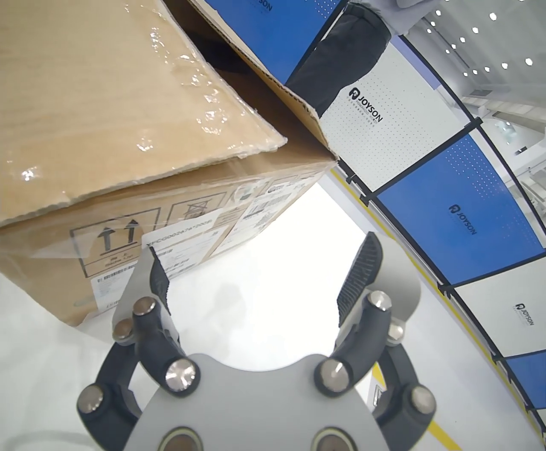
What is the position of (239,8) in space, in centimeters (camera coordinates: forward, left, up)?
(190.1, 26.3, 219.1)

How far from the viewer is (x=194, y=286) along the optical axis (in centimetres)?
24.0

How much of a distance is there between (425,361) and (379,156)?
1.87 meters

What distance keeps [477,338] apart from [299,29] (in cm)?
395.8

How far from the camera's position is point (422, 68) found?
1557 mm

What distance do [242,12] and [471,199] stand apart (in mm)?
2921

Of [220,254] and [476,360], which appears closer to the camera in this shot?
[220,254]

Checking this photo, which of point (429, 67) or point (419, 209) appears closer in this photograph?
point (429, 67)

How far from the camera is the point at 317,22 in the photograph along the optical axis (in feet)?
5.57

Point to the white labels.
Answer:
[191, 243]

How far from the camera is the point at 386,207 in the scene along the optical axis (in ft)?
7.64

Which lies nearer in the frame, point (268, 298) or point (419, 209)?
point (268, 298)

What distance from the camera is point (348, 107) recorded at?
197.3cm

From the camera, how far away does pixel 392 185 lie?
2182 mm

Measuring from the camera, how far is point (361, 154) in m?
2.16

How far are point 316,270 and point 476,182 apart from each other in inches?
94.95

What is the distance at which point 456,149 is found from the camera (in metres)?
1.74

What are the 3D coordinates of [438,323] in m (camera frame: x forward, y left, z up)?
(1.949, -1.710, -0.956)
